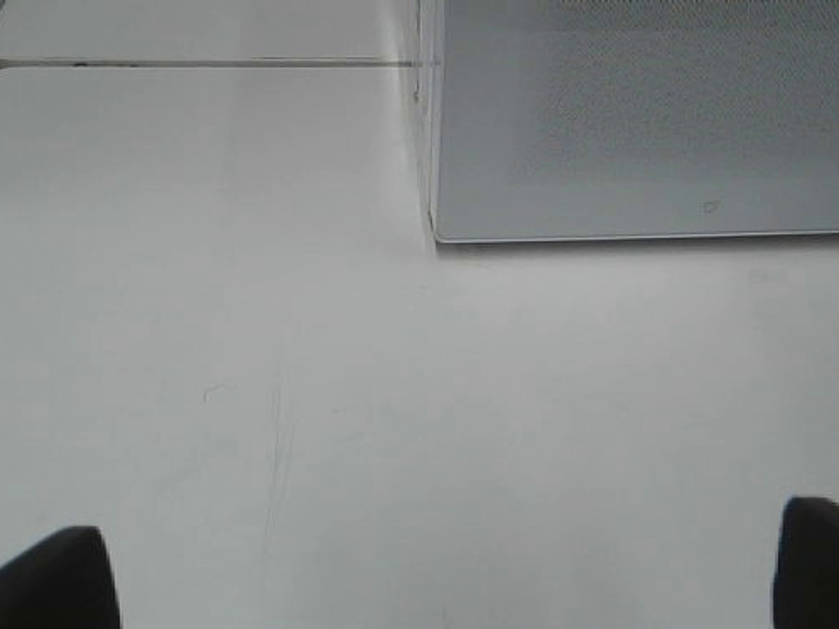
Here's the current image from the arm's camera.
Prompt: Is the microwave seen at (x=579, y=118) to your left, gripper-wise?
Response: No.

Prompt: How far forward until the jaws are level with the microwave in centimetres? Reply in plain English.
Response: For the fingertips to be even with the microwave, the arm must advance 37.8 centimeters.

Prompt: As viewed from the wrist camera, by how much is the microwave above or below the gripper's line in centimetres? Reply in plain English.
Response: In the wrist view, the vertical jog that puts the tool tip in line with the microwave is 3.7 centimeters up.

